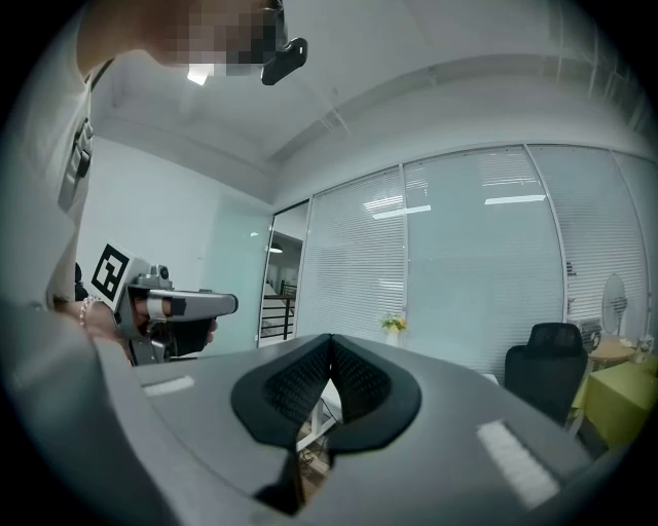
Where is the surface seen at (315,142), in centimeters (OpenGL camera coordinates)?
(-25.2, 199.0, -227.4)

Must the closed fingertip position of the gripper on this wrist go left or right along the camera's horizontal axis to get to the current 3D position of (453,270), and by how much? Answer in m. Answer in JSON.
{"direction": "right", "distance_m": 0.800}

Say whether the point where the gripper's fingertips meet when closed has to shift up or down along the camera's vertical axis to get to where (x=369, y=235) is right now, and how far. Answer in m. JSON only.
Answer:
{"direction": "up", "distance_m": 0.255}

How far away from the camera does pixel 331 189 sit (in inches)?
69.02

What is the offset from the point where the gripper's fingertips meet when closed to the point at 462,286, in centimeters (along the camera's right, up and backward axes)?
(82.7, -11.5, -68.0)

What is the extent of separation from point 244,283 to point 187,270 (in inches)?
31.21

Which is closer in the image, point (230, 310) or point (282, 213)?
point (230, 310)

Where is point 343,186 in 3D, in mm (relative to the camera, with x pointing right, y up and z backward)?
(157, 819, -1651)

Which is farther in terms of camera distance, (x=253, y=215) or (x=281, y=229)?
(x=281, y=229)

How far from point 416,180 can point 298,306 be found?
168.8 cm

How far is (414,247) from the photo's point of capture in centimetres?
104.2

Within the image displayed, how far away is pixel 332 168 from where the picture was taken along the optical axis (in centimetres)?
180.5

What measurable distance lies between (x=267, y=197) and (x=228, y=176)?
0.754m

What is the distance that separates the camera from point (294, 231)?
2724mm

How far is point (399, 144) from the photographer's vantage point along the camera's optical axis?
4.139ft

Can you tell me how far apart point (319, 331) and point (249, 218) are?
1958 mm

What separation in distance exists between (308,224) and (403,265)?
1.223 meters

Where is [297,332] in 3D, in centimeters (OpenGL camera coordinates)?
(-35.2, -80.2, -158.5)

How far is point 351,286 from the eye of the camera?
4.313 ft

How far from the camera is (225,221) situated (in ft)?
6.439

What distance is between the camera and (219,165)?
192.5cm

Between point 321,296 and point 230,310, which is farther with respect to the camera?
point 321,296

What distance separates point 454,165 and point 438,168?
0.137m

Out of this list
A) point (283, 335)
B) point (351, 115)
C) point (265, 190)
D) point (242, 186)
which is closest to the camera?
point (351, 115)

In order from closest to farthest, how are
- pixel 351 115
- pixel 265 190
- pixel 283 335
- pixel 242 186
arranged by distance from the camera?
pixel 351 115 < pixel 242 186 < pixel 265 190 < pixel 283 335

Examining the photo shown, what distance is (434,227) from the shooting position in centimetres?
97.3

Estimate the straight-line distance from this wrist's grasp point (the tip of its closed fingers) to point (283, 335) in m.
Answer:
3.263
